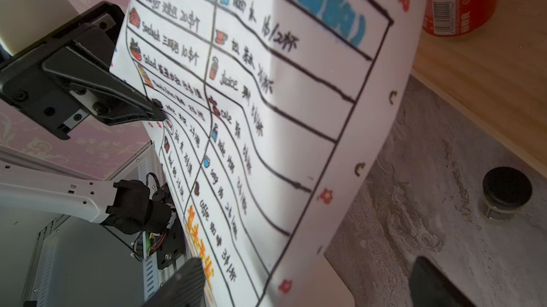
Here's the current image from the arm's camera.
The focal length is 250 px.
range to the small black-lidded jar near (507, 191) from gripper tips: 27 centimeters.
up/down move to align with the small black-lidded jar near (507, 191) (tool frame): 8 centimeters down.
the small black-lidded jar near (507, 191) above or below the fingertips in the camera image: Above.
